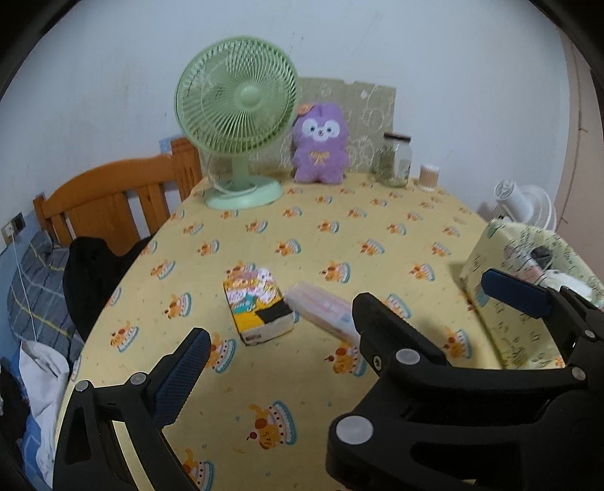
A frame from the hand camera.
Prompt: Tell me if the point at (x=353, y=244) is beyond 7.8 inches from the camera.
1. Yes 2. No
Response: 1. Yes

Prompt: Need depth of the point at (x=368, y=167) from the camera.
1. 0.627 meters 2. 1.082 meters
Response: 1. 0.627 meters

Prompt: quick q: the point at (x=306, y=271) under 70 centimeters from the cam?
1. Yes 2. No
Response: 1. Yes

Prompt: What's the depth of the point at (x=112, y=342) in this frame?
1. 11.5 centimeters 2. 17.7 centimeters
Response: 2. 17.7 centimeters

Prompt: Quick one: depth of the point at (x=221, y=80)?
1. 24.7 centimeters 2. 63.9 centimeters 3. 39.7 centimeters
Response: 1. 24.7 centimeters

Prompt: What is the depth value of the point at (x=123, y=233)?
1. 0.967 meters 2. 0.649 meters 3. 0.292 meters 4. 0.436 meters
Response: 2. 0.649 meters

